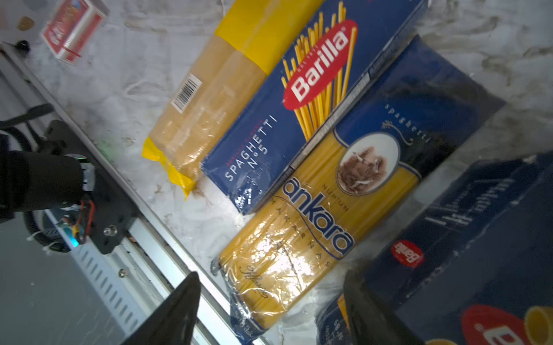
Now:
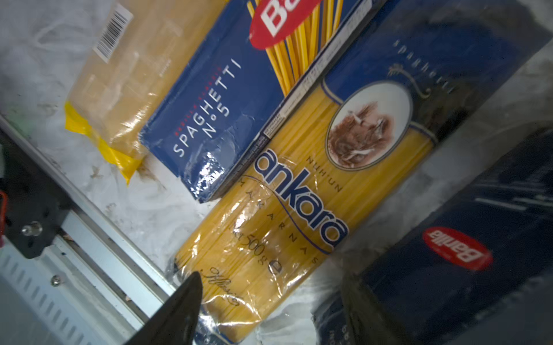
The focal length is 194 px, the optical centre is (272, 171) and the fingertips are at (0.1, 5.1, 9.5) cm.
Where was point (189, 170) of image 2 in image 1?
[236, 190]
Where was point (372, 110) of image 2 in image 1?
[370, 152]
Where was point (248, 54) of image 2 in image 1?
[281, 112]
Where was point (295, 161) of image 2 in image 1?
[313, 187]
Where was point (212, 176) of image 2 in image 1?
[252, 196]
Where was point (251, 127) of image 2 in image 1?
[282, 162]
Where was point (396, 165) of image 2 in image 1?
[390, 192]
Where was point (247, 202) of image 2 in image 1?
[276, 216]
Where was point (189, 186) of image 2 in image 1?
[235, 202]
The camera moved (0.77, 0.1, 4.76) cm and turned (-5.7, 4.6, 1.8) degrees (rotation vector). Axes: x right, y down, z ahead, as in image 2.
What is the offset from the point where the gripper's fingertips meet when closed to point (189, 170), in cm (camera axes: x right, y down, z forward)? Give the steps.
Match in image 1: (236, 190)
Lens distortion: small
Corrected for the turn = (236, 190) rotated by (5.7, -4.6, -1.8) degrees = (220, 172)
Shift in x = 220 - 189 = 31 px
Pixels from centre = 220 - 272 = -52 px
Depth = (focal length * move right - pixels from centre * move ahead) / shift = (194 * 0.77 - (-52) * 4.76) / 31 = (149.38 - (-247.52)) / 31 = 396.9 / 31 = 12.8 cm
Right of the camera = (x - centre x) * depth / focal length = (189 - 272) * 12.8 / 194 = -5.5 cm
Down from the camera = (y - centre y) * depth / focal length = (170 - 171) * 12.8 / 194 = -0.1 cm
From the fingertips = (right, down, depth) - fingertips = (-5.5, -0.1, 12.8) - (0.1, 5.1, 9.5) = (-5.6, -5.2, 3.3) cm
Between the fingers? no
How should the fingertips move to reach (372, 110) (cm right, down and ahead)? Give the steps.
Match in image 1: (370, 152)
Lens distortion: small, but non-square pixels can throw off triangulation
Depth ~ 11.6 cm
Right of the camera ~ 6.0 cm
Down from the camera ~ -3.4 cm
From the fingertips = (right, down, depth) - fingertips = (6.0, -3.4, 11.6) - (0.1, 5.1, 9.5) = (5.9, -8.5, 2.1) cm
Between the fingers? no
